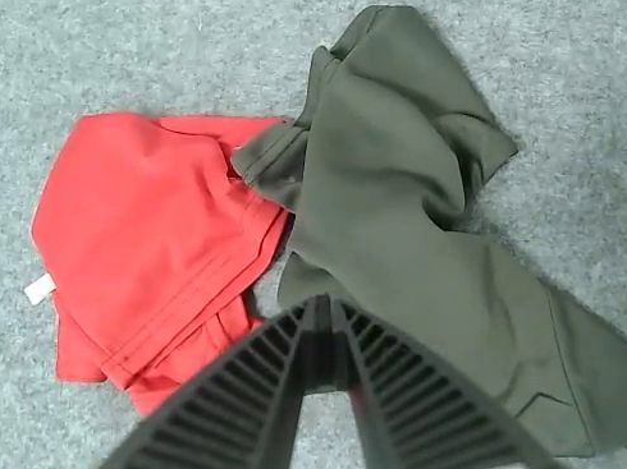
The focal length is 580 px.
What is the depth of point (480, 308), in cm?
27.6
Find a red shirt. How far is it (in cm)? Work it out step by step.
Position in the image: (149, 238)
Endpoints: (42, 260), (267, 268)
Apparent size = √((267 − 42)² + (268 − 260)²) = 225 px
Physical size ≈ 13.5 cm
Distance = focal length × physical size ÷ apparent size = 580 × 13.5 ÷ 225 = 34.8 cm
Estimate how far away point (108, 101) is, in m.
0.404
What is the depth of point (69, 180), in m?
0.363
